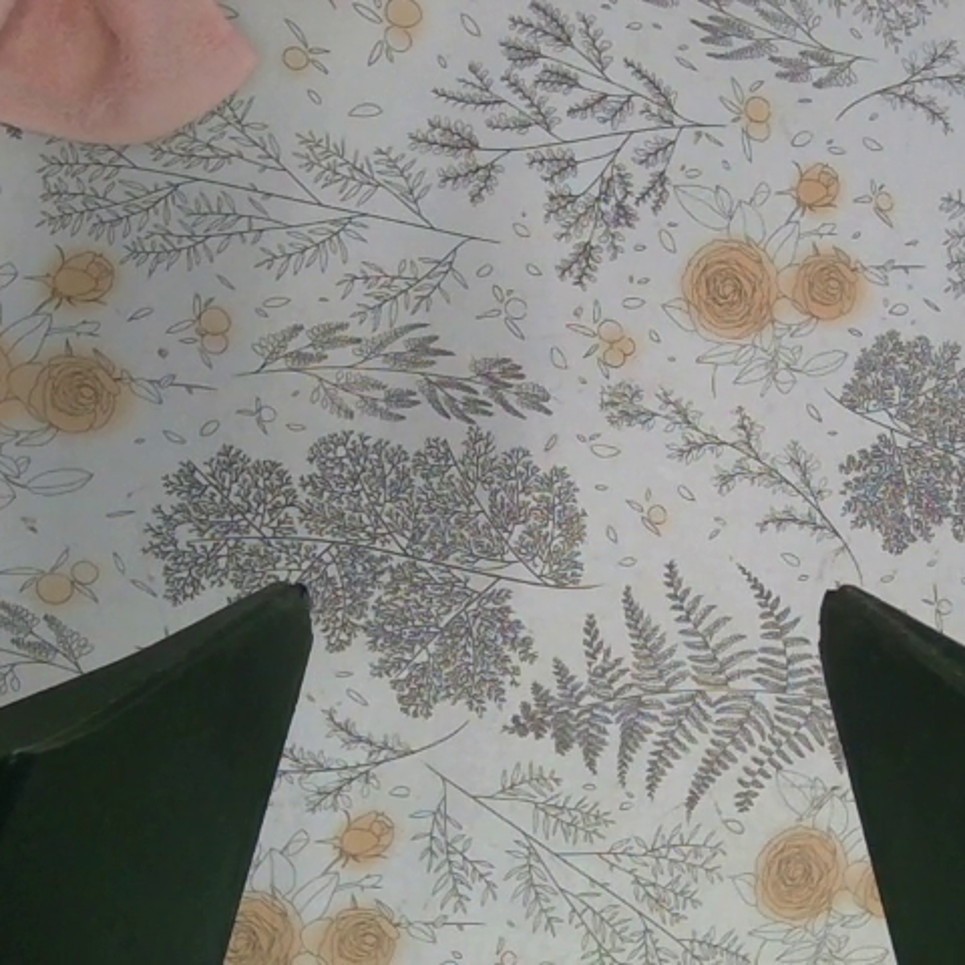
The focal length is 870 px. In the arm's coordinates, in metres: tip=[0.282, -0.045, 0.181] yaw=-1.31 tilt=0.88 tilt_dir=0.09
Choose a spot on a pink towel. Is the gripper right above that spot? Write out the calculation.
Pink towel: at (97, 71)
Spot straight below the gripper: (475, 536)
Offset right in the picture ≈ -0.127 m
Offset up in the picture ≈ 0.156 m
Picture right, in the arm's axes = (cos(yaw), sin(yaw)) = (cos(-1.31), sin(-1.31)) = (0.258, -0.966)
Picture up, in the arm's axes = (-sin(yaw), cos(yaw)) = (0.966, 0.258)
Move = offset right * picture right + offset up * picture up = -0.127 * (0.258, -0.966) + 0.156 * (0.966, 0.258) = (0.118, 0.163) m
New position = tip + move = (0.282, -0.045) + (0.118, 0.163) = (0.400, 0.118) m
Distance to move = sqrt(0.118^2 + 0.163^2) = 0.201 m
Lined up (within 0.02 m)? 0.201 >= 0.02, so no
